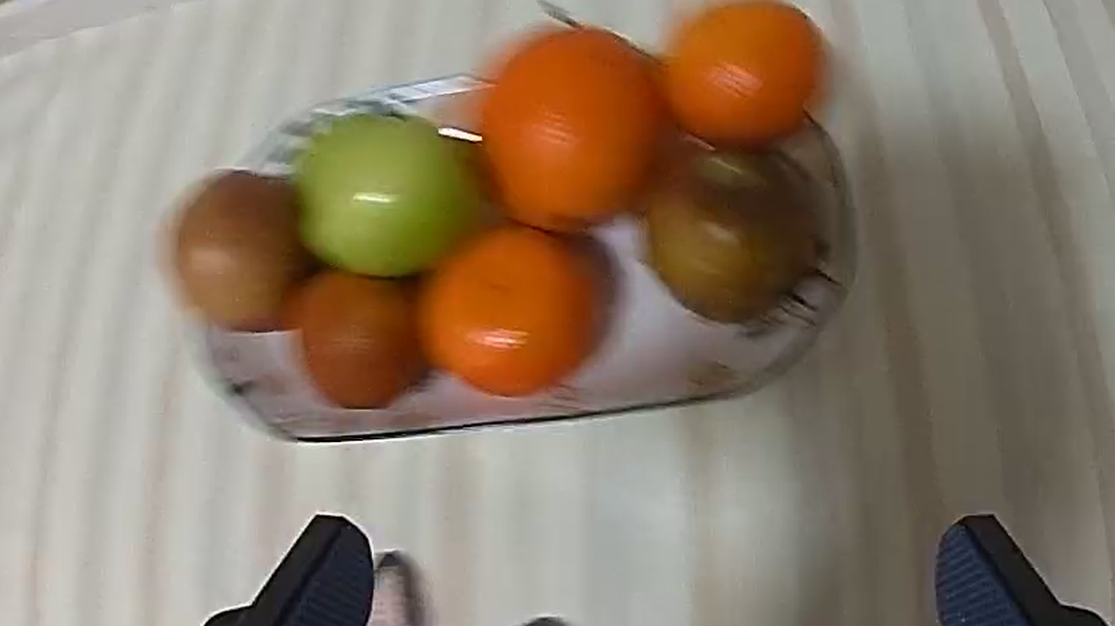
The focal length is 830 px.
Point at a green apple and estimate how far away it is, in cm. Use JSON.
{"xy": [380, 189], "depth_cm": 26.6}
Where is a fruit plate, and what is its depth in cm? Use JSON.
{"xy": [778, 350], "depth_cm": 29.7}
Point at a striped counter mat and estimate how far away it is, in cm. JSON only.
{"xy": [916, 137], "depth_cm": 35.7}
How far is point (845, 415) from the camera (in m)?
0.311
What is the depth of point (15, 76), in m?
0.431
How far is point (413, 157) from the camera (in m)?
0.268
